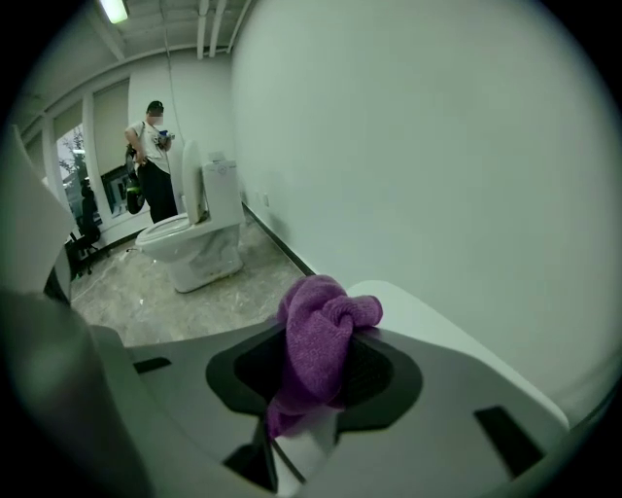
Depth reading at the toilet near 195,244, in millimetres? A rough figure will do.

728 millimeters

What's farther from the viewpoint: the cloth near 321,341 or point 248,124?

point 248,124

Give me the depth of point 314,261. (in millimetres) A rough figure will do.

836 millimeters

